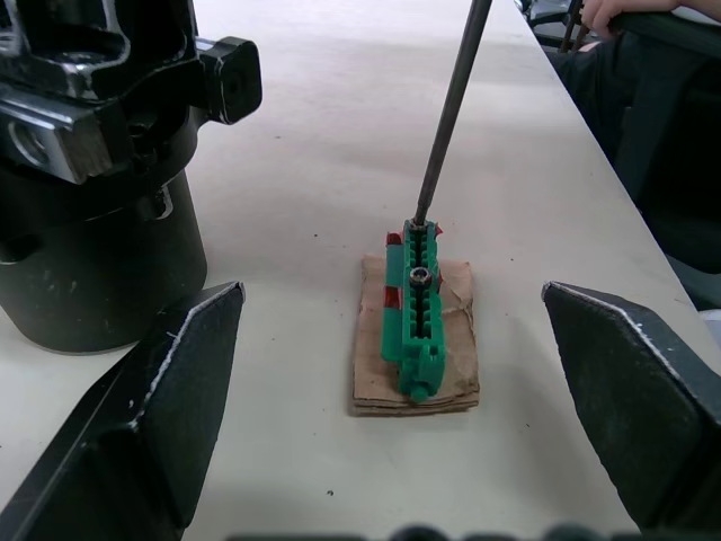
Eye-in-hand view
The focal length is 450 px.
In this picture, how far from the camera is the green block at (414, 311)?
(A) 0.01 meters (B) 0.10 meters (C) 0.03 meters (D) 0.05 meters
B
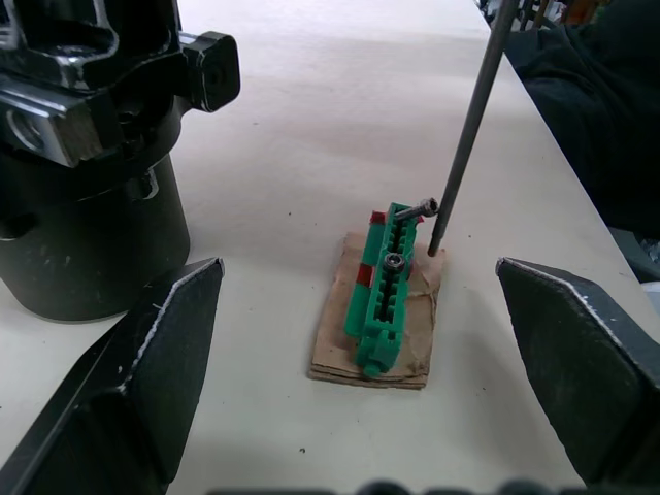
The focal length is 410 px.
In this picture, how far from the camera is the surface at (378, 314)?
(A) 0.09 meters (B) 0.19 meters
A
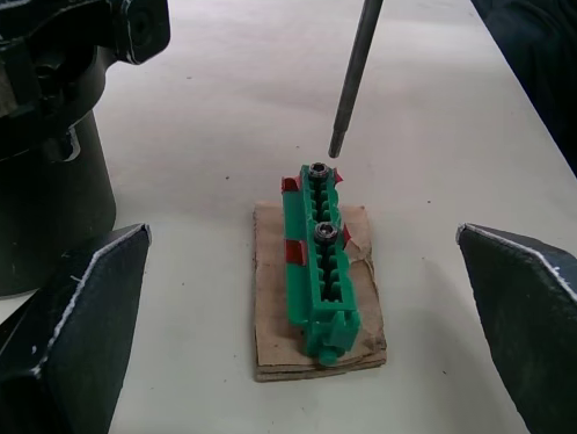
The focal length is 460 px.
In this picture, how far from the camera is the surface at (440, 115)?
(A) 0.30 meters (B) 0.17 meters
B
